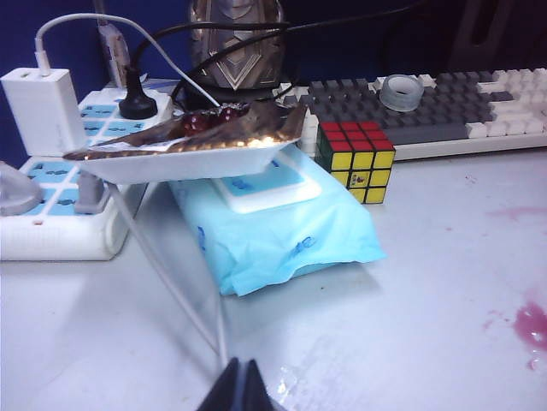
<question>What left-right shift would put the TCP in line with the power strip at column 49, row 233?
A. right 0.153 metres
B. left 0.153 metres</question>
<answer>B</answer>
<question>tool tip to the pale blue soft packet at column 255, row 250, distance please
A. 0.076 metres
B. 0.143 metres
C. 0.021 metres
D. 0.040 metres</question>
<answer>B</answer>
